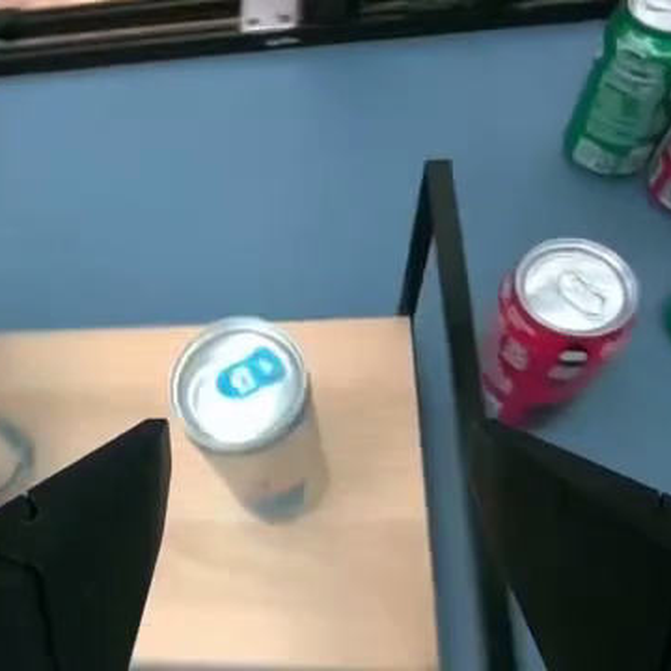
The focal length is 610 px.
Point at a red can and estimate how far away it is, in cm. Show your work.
Location: (571, 289)
Opposite edges: (501, 288), (597, 371)
Span in the image = √((597 − 501)² + (371 − 288)²) = 127 px
Physical span ≈ 6.0 cm
Depth = focal length × physical span ÷ span in the image = 610 × 6.0 ÷ 127 = 28.8 cm
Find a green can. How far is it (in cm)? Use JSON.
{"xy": [662, 36], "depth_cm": 35.4}
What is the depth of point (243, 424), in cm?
21.8
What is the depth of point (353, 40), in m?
0.574
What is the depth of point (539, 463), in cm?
8.4
